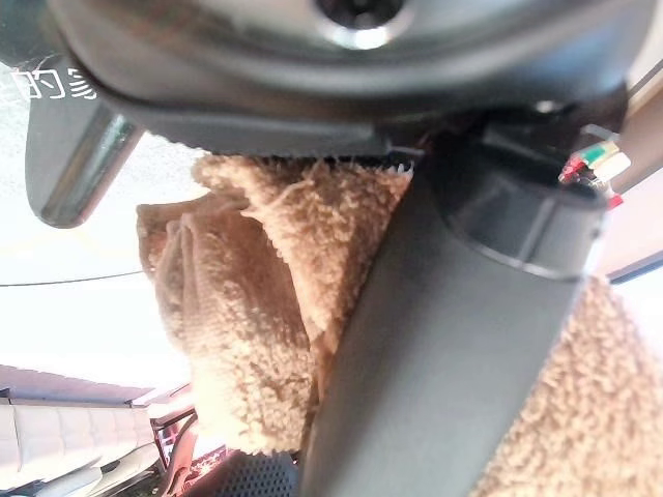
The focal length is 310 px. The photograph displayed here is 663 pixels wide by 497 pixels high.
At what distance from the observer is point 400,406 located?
0.060m

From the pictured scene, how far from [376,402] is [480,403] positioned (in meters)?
0.019

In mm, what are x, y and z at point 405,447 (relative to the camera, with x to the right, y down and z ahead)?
(12, 37, 62)

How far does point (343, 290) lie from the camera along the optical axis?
0.073m

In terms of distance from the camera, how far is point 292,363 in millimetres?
80

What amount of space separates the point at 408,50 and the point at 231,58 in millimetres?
27

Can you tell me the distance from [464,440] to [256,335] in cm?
5.1

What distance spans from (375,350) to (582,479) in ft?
0.205

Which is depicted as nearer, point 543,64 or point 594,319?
point 543,64

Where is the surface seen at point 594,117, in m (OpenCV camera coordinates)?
(0.041, -0.024, 0.051)

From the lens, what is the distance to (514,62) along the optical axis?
45mm

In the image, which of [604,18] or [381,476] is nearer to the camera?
[604,18]

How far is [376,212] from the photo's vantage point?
0.240 feet

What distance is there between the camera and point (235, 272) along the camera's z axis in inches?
3.14

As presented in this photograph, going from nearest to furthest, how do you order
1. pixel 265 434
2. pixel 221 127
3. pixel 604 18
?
1. pixel 604 18
2. pixel 221 127
3. pixel 265 434

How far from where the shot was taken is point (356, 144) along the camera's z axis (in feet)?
0.197

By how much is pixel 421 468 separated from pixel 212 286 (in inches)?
2.46

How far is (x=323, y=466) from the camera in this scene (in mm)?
70

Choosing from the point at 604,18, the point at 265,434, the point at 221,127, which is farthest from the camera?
the point at 265,434

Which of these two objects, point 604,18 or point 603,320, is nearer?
point 604,18

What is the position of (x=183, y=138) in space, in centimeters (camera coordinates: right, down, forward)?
(-3.2, -2.4, 6.2)

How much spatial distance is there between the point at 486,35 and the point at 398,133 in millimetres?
19

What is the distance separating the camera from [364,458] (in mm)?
65
